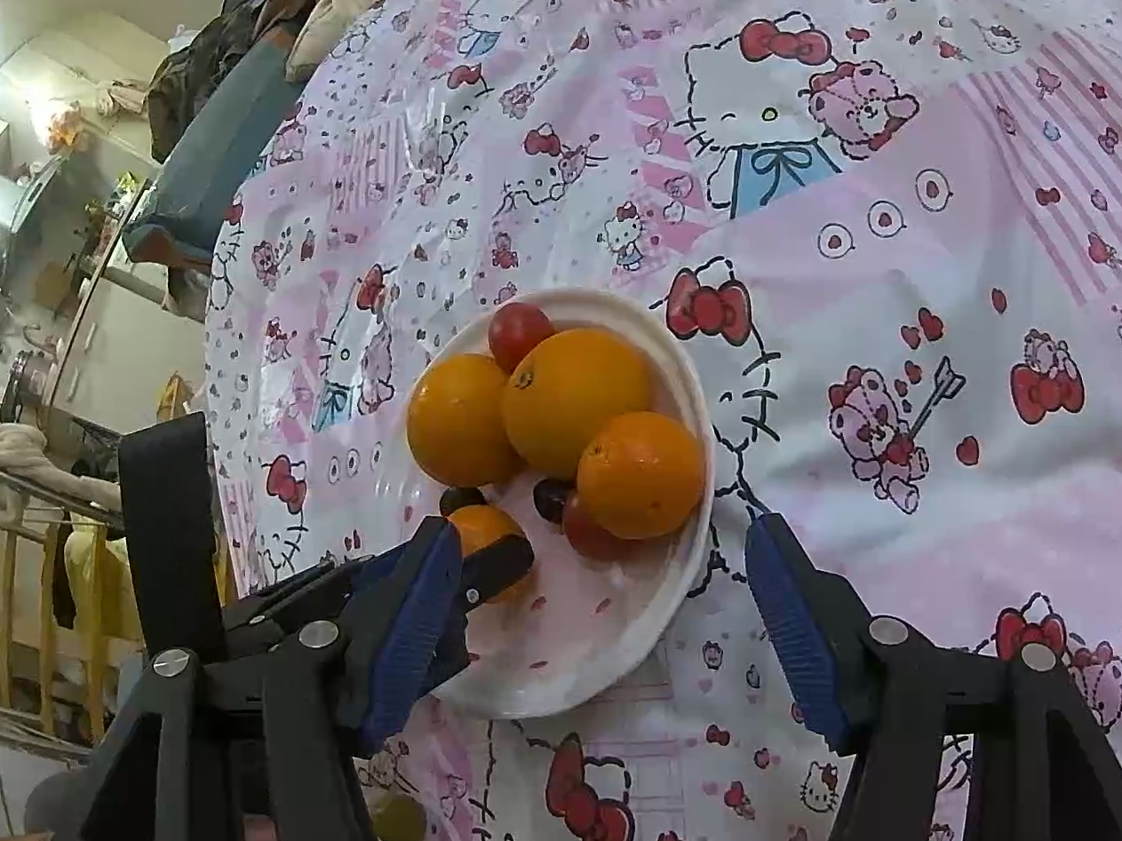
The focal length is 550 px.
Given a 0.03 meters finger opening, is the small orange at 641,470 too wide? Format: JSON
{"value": true}
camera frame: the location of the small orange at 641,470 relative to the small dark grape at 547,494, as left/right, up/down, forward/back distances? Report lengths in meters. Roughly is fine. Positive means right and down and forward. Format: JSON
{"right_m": 0.04, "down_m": -0.02, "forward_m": -0.06}
